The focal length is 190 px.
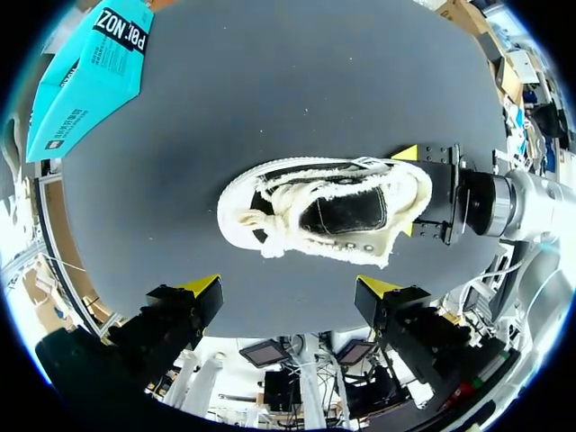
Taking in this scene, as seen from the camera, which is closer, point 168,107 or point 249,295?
point 168,107

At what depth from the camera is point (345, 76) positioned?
20.0 cm

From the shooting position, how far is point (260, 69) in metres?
0.196

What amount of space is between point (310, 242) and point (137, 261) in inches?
12.69

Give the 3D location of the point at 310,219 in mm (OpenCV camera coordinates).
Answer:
(18, 7, 169)

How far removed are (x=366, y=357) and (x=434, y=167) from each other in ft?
6.327

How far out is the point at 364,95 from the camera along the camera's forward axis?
8.14 inches

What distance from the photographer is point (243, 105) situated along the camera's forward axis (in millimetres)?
208

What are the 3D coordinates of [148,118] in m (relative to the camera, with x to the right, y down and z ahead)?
(-0.214, -0.140, 0.202)

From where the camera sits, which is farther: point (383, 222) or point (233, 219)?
point (233, 219)

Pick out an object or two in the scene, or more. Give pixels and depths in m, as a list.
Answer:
- shoe (324, 211): 0.166 m

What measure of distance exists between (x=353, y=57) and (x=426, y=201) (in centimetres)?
22.1

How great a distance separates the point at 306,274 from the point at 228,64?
0.320 metres

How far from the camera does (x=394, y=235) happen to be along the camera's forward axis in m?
0.177

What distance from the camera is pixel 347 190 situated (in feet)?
0.494

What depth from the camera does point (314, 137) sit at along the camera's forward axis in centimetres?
22.0

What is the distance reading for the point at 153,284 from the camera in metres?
0.272

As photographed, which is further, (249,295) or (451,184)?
(249,295)
